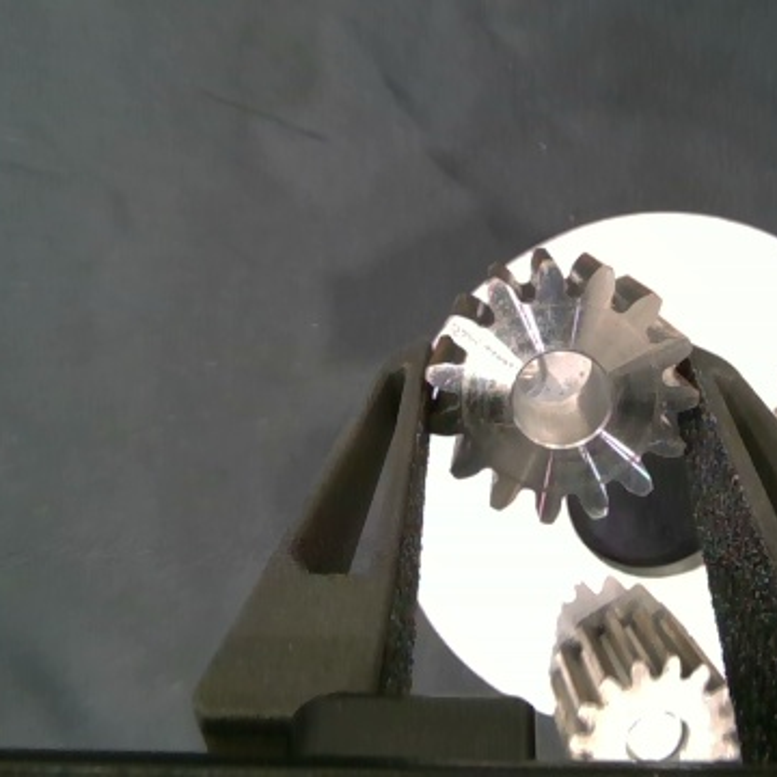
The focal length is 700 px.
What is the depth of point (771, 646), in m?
0.080
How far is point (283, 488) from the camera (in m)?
0.181
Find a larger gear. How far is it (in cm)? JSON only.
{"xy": [560, 352], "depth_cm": 11.0}
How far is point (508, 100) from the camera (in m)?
0.174
